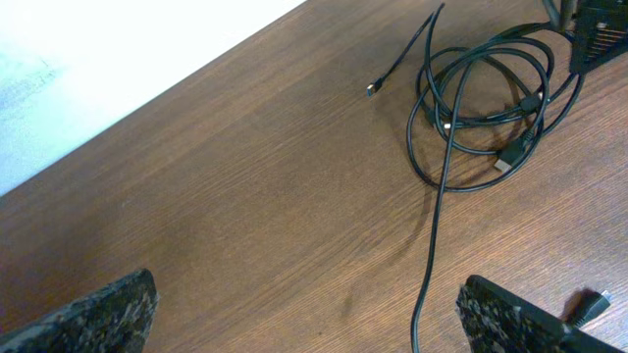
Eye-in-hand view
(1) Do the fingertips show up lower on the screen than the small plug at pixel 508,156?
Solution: yes
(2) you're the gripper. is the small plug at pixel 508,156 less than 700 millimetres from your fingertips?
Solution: yes
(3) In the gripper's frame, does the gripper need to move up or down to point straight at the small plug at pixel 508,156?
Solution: down
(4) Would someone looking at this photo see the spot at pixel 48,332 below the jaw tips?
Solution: yes
